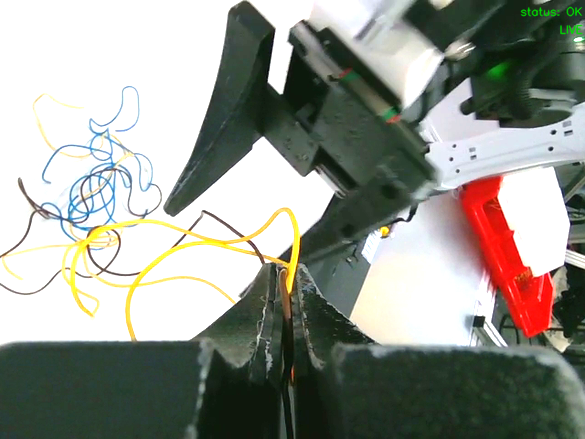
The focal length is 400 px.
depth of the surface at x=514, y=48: 21.6 centimeters
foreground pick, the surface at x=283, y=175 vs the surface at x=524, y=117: the surface at x=524, y=117
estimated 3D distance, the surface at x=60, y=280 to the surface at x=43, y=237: 4.2 centimeters
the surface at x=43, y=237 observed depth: 35.5 centimeters
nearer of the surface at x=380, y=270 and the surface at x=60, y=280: the surface at x=60, y=280
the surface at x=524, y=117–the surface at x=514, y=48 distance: 3.9 centimeters
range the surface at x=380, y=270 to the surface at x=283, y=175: 26.3 centimeters
